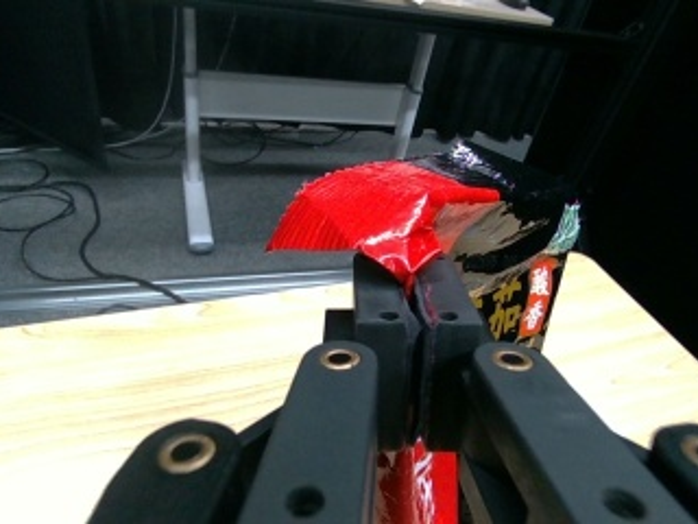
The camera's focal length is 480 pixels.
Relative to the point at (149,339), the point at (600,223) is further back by 1.034 metres.
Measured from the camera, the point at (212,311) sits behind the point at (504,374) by 0.352 metres.
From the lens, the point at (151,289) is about 1.274 metres away.
